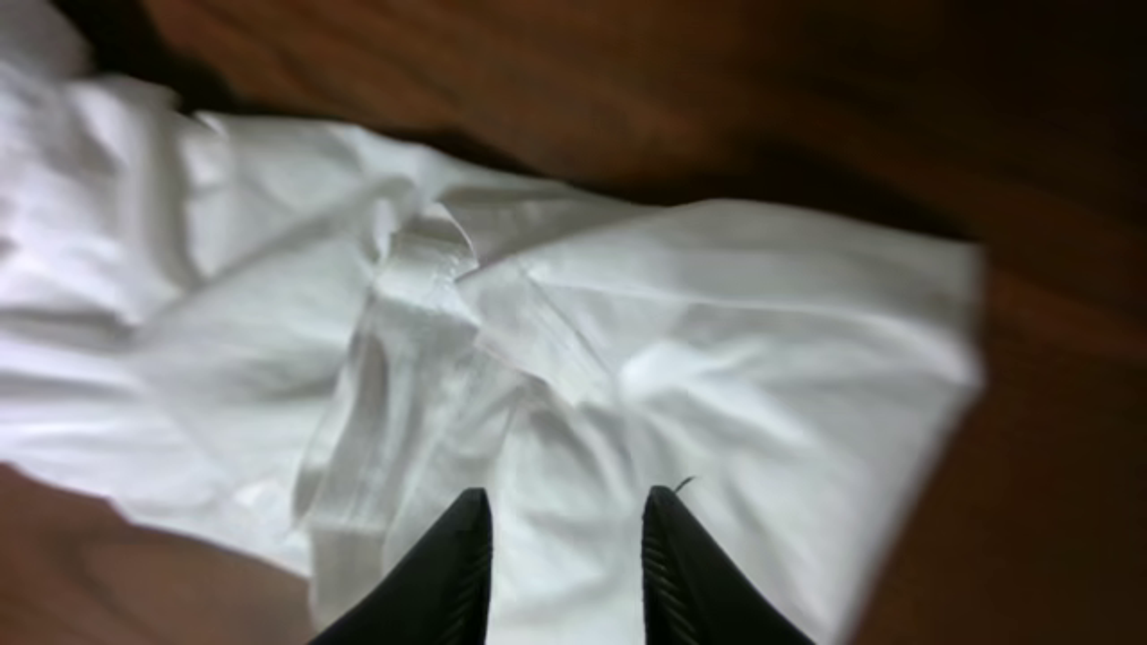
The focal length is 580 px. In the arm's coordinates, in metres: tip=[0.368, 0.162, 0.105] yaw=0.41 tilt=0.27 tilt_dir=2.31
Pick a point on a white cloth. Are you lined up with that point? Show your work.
White cloth: pixel (592, 348)
Spot straight below the gripper: (597, 366)
Offset right in the image ~ -0.002 m
Offset up in the image ~ 0.006 m
Image right, in the arm's axes = (cos(yaw), sin(yaw)) = (cos(0.41), sin(0.41)) = (0.917, 0.399)
Image up, in the arm's axes = (-sin(yaw), cos(yaw)) = (-0.399, 0.917)
Move = offset right * image right + offset up * image up = -0.002 * (0.917, 0.399) + 0.006 * (-0.399, 0.917) = (-0.004, 0.005) m
Goal = tip + move = (0.368, 0.162) + (-0.004, 0.005) = (0.364, 0.167) m
Length of the move = sqrt((-0.004)**2 + 0.005**2) = 0.006 m
Lined up (within 0.02 m)? 0.006 < 0.02, so yes
